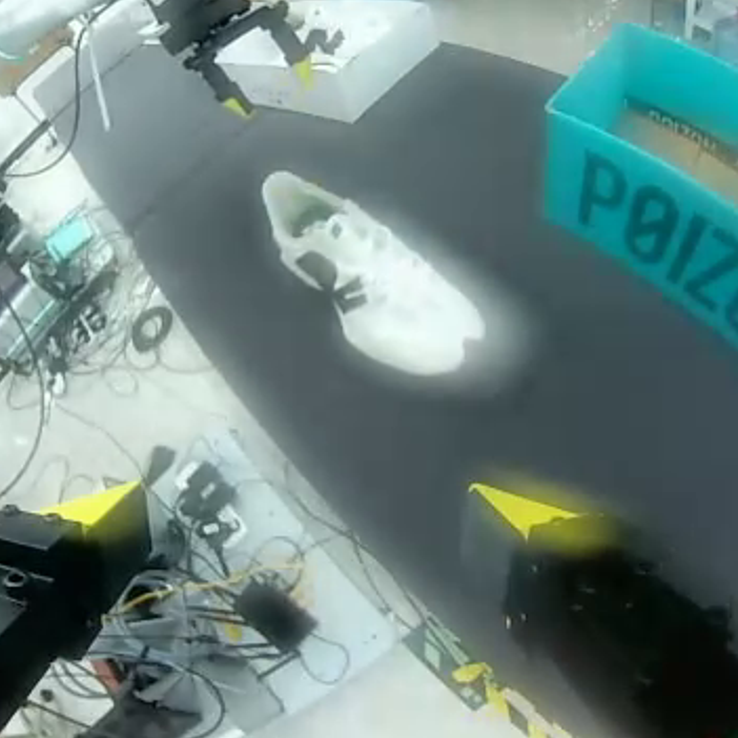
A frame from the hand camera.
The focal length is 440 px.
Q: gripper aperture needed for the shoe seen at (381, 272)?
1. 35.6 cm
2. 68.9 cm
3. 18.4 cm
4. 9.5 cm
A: 4. 9.5 cm
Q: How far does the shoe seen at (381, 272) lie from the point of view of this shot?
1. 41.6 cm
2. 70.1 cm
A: 1. 41.6 cm
